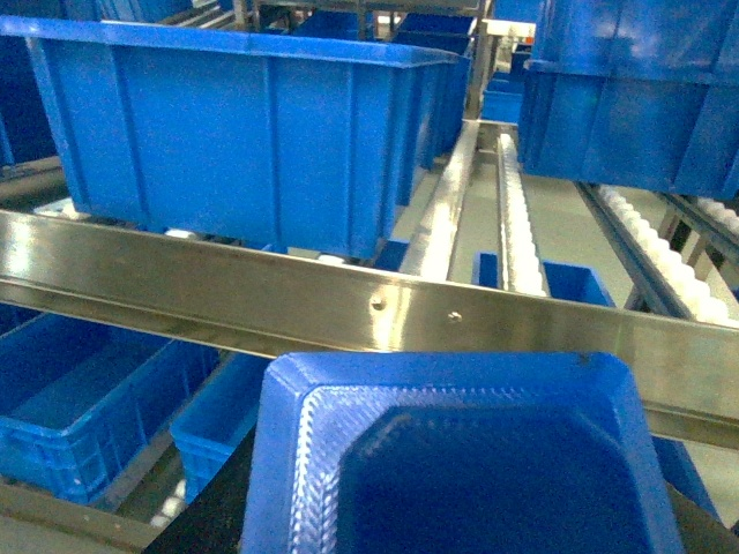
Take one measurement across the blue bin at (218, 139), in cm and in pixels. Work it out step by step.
Physical size ≈ 16.6 cm
Edge pixels: (210, 234), (229, 33)
Apparent size = √((229 − 210)² + (234 − 33)²) = 202 px
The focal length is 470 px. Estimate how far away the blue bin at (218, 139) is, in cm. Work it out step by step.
Depth = focal length × physical size / apparent size = 470 × 16.6 / 202 = 38.6 cm
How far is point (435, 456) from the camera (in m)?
0.068
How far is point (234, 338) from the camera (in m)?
0.391
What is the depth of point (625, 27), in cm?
64.3
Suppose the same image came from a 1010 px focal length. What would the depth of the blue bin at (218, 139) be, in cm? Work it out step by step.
Depth = focal length × physical size / apparent size = 1010 × 16.6 / 202 = 83.0 cm
